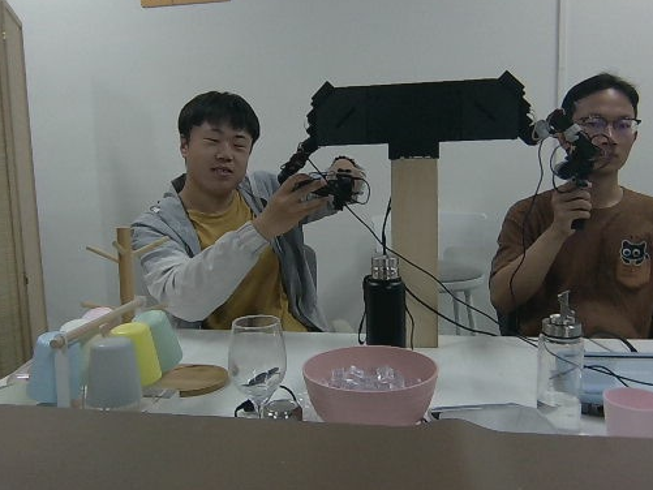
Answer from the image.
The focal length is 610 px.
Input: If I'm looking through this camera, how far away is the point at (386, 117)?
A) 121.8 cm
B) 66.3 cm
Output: A
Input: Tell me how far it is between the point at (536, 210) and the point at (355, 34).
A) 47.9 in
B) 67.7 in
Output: A
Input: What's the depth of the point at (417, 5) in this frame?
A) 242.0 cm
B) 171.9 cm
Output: A
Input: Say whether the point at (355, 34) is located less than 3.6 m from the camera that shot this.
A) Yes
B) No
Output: A
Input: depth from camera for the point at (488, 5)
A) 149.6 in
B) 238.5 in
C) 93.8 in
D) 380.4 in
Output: C
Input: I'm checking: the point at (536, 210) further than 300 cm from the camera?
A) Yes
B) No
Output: B
